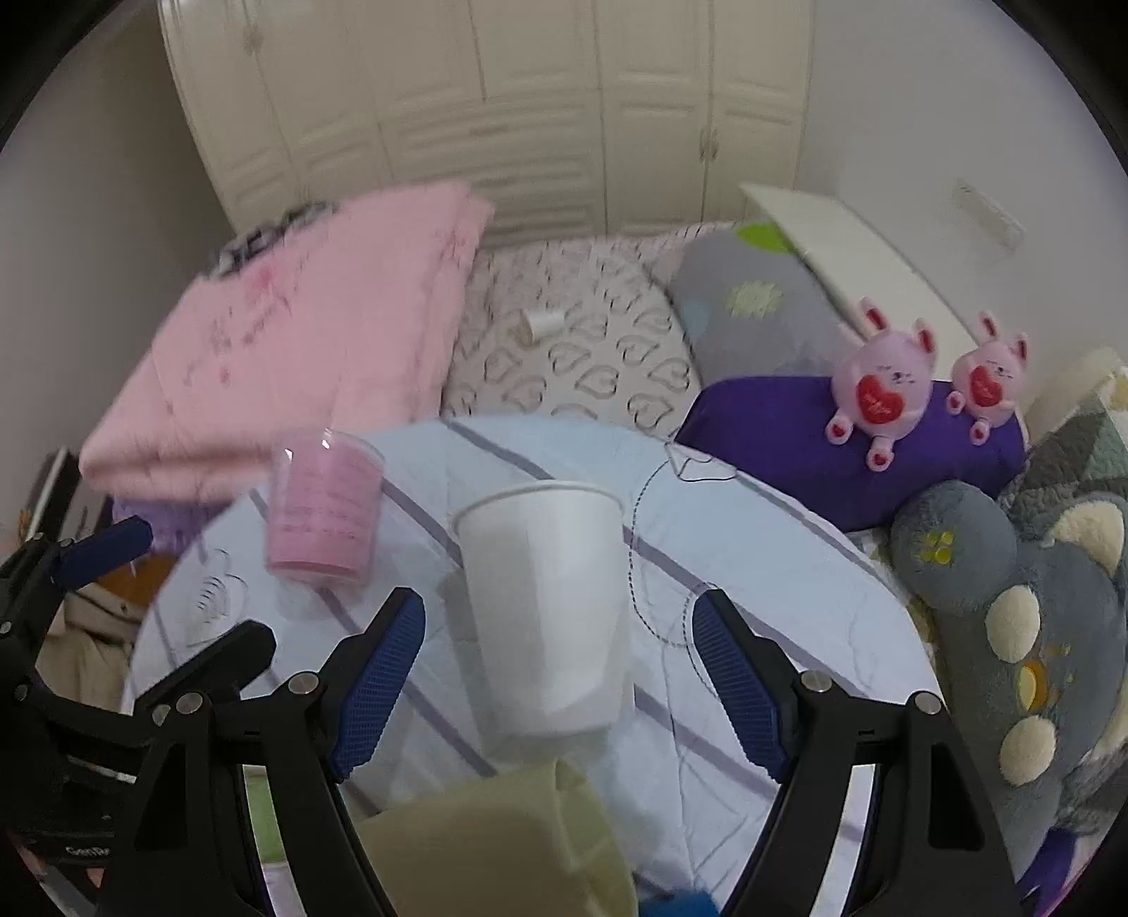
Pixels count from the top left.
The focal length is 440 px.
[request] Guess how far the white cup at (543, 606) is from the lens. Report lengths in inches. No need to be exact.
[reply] About 6 in.
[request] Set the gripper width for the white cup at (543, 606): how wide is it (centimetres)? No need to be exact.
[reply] About 6 cm, judging by the image.
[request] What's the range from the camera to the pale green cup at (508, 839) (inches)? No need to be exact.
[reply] About 4 in.
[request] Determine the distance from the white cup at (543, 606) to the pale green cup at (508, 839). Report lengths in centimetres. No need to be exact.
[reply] It comes to 8 cm.
